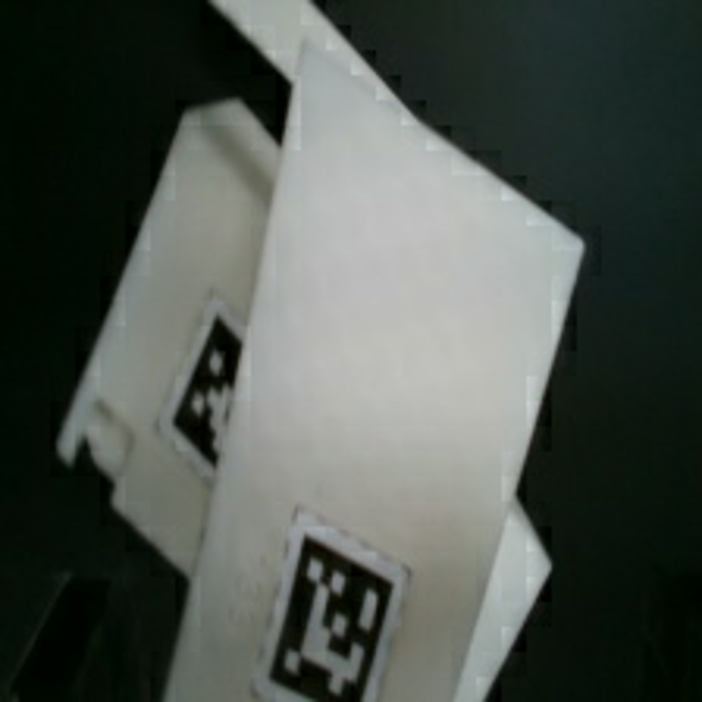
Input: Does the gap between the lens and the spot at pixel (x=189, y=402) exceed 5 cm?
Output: Yes.
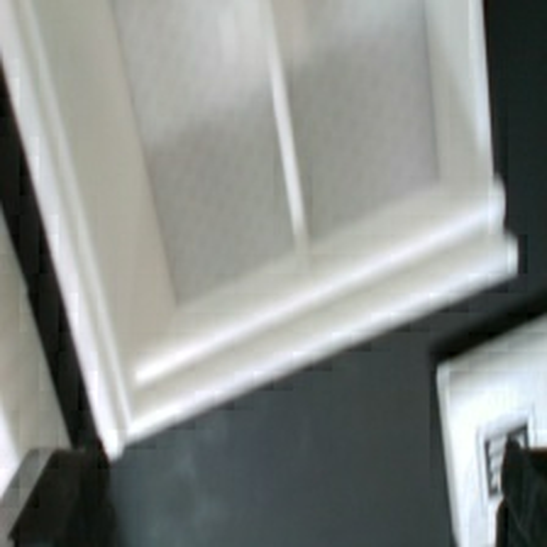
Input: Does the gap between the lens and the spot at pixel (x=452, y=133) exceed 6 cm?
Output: Yes.
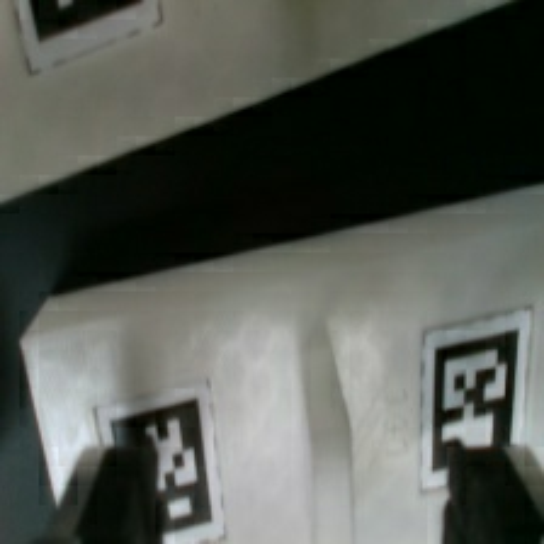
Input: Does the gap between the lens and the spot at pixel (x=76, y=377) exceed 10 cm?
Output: No.
